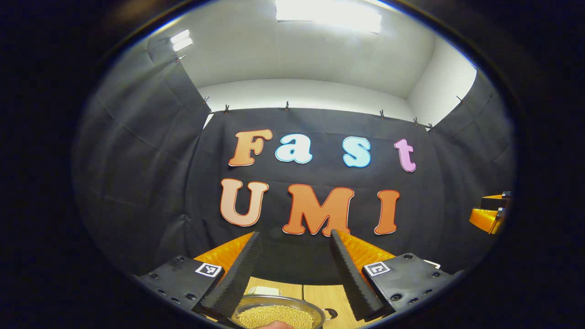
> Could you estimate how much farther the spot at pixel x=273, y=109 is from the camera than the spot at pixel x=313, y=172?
About 17.0 cm.
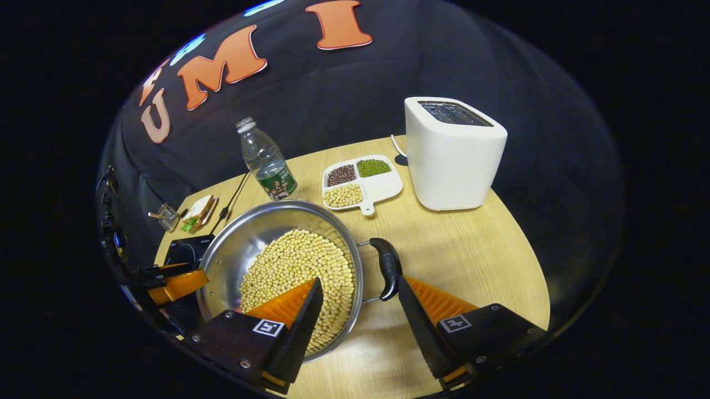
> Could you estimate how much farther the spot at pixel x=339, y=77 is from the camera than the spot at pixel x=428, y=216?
About 12.0 cm.
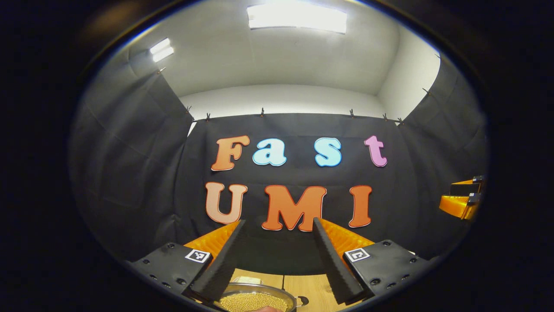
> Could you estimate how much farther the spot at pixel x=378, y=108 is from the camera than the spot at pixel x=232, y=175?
About 119.3 cm.
